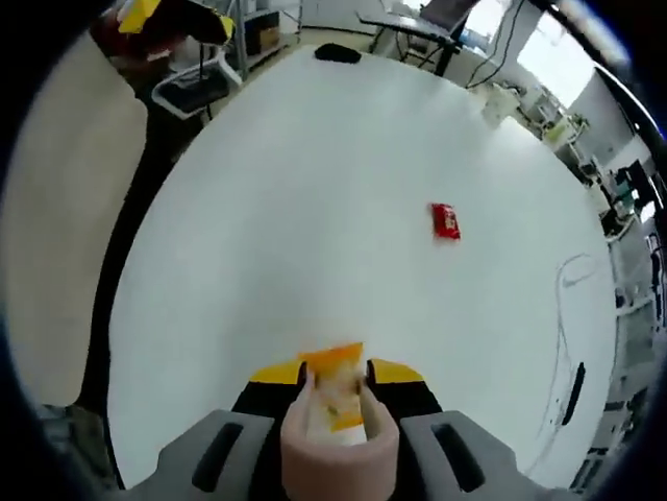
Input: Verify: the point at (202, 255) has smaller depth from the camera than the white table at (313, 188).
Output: yes
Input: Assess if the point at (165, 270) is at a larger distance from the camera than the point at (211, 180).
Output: no
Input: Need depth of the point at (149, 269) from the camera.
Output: roughly 160 mm
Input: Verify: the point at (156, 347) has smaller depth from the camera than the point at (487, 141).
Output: yes
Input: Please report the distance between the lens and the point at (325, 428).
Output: roughly 138 mm
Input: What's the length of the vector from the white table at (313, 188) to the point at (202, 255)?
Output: roughly 122 mm
